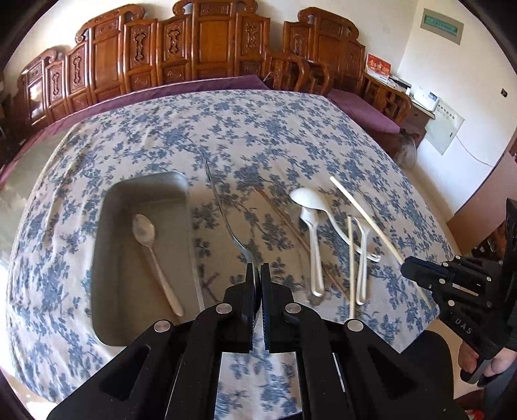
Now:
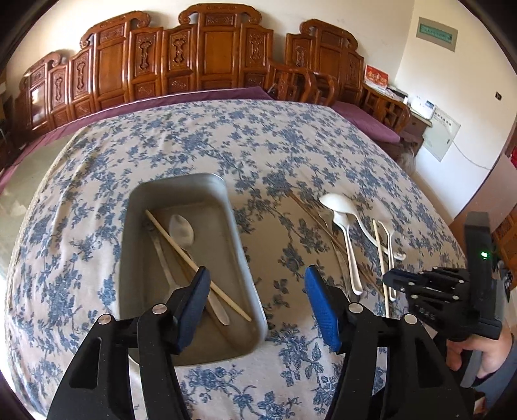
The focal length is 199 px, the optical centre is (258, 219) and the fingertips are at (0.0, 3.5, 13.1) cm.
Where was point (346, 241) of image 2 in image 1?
[312, 238]
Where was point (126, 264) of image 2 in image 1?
[98, 257]
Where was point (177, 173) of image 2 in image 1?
[155, 169]
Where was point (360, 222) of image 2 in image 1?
[332, 219]
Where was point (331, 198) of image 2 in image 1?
[302, 193]
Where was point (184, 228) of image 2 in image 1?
[141, 228]
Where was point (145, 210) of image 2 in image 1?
[120, 207]
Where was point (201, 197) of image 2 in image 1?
[168, 194]
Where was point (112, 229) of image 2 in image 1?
[95, 224]
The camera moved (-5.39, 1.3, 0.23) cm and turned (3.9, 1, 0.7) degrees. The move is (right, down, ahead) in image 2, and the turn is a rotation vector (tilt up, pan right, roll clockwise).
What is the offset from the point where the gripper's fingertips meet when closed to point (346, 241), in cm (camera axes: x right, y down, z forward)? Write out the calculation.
In image 1: (312, 238)
Lens distortion: too large to triangulate
Estimated depth ≈ 25.1 cm
Right of the camera ≈ 12.1 cm
Down from the camera ≈ 2.9 cm
Offset = (right, down, depth) - fingertips = (12.1, 2.9, 25.1) - (0.0, 3.5, 13.1) = (12.1, -0.6, 12.0) cm
Between the fingers? no
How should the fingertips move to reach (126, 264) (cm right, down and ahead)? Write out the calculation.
In image 1: (98, 257)
Lens distortion: too large to triangulate
Estimated depth ≈ 16.2 cm
Right of the camera ≈ -13.1 cm
Down from the camera ≈ 4.4 cm
Offset = (right, down, depth) - fingertips = (-13.1, 4.4, 16.2) - (0.0, 3.5, 13.1) = (-13.1, 0.9, 3.1) cm
Between the fingers? no
